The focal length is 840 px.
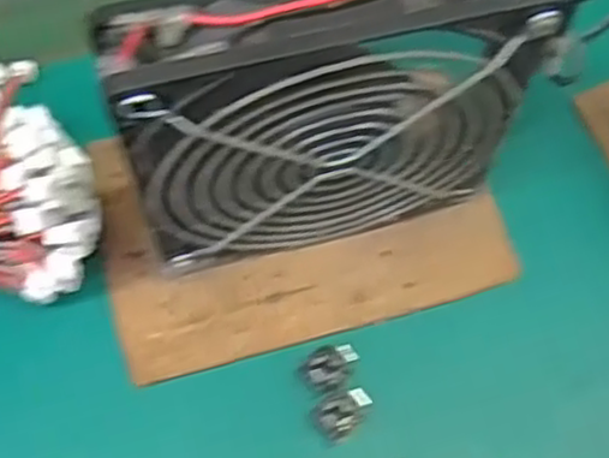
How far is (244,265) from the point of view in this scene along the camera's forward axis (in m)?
0.31

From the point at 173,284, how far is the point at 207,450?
5.9cm

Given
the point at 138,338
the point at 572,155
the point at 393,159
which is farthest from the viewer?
the point at 572,155

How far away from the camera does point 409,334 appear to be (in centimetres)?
30.9

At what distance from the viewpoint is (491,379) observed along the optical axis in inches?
11.98

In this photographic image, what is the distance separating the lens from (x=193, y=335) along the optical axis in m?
0.30

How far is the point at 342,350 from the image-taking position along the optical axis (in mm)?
295

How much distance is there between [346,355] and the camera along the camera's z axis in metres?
0.29

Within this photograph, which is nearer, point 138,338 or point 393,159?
point 393,159

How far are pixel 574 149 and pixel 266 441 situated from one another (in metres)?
0.16

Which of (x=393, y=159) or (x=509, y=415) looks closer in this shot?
(x=393, y=159)

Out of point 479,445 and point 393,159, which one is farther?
point 479,445

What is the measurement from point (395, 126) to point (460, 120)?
0.078 feet

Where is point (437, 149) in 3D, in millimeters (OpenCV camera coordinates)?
(42, -25, 265)

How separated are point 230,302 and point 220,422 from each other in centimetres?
4.2

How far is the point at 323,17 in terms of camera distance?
207 millimetres

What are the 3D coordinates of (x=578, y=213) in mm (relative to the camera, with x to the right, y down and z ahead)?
(105, -6, 320)

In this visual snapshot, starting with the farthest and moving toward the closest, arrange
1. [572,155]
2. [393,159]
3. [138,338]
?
[572,155]
[138,338]
[393,159]

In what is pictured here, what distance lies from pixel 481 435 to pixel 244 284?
0.326 feet

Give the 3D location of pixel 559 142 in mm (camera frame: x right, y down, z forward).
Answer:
(100, -34, 328)

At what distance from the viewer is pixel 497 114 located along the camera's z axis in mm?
255

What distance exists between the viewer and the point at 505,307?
12.23 inches
